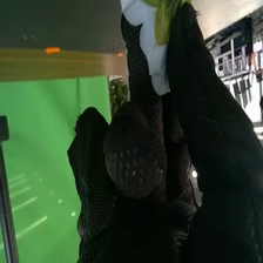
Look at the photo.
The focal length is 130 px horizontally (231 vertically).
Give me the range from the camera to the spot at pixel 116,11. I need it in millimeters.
199 mm
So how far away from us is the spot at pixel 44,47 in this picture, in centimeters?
21.7 cm
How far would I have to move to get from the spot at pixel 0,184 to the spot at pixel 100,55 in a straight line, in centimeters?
27.0 cm
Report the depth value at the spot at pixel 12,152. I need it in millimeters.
883 mm
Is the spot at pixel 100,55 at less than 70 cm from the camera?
Yes
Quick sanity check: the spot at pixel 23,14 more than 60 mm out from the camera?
Yes
